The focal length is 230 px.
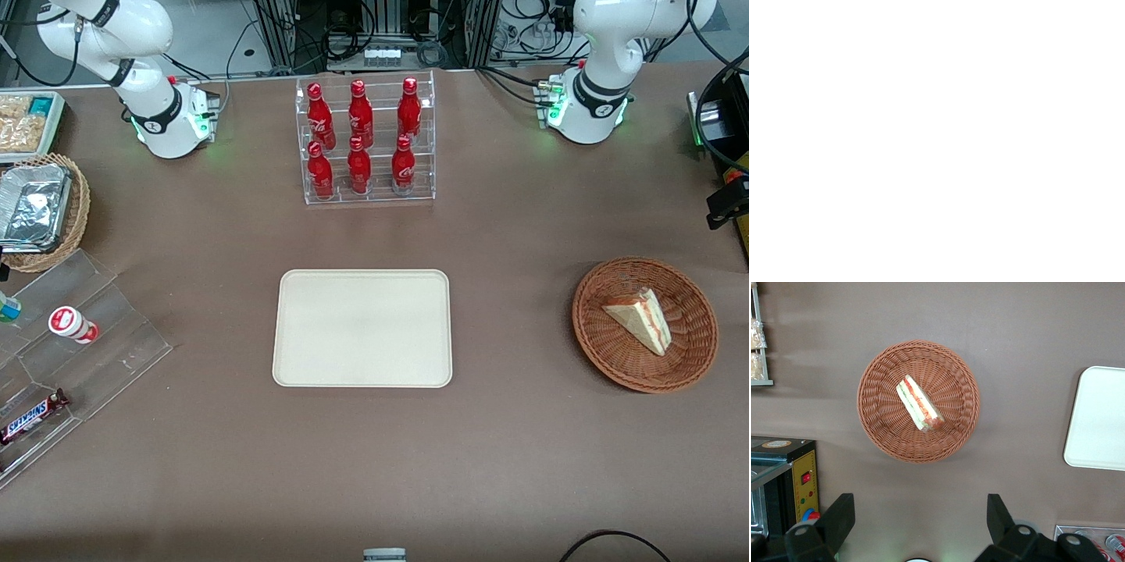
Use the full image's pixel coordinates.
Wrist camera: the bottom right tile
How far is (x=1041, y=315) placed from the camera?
1.771 feet

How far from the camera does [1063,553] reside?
3.59 inches

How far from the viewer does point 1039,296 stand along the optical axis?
0.532 meters

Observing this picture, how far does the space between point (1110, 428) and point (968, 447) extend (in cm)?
37.5

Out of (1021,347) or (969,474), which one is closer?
(1021,347)

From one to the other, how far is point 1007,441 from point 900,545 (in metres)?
0.448

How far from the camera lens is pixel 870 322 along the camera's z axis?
0.554 meters

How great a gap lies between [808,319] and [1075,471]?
801 mm

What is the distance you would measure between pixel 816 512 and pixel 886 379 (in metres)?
0.422

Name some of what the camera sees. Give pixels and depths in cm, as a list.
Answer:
- basket [882,437]: 58.2 cm

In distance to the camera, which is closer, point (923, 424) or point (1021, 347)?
point (923, 424)

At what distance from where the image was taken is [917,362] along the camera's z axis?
1.837 feet

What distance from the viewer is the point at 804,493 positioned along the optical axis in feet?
1.892

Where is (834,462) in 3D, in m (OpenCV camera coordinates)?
(-0.294, 0.105, 0.634)

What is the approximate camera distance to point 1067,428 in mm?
596

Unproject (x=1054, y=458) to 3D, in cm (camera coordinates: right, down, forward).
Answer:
(31.1, 9.1, 61.4)

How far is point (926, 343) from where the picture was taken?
511mm

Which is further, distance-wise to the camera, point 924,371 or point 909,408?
point 924,371
